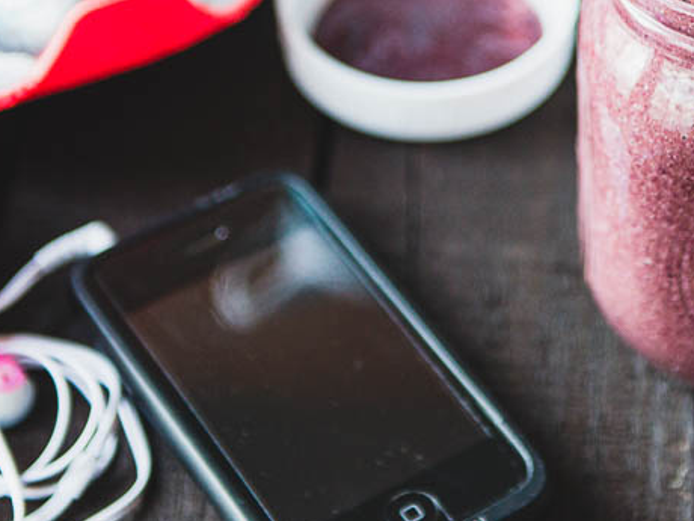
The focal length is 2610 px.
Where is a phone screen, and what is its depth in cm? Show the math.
Pixel: (307, 382)
Edges: (162, 234), (438, 520)
Apparent size = √((438 − 162)² + (520 − 234)²) = 397 px
True size ≈ 9.2 cm
Distance from the camera = focal length × true size / apparent size = 2610 × 9.2 / 397 = 60.5 cm
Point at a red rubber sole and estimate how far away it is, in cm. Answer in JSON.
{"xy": [107, 40], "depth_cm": 64.8}
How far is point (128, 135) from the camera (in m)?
0.677
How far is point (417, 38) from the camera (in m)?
0.684
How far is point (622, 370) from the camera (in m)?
0.625
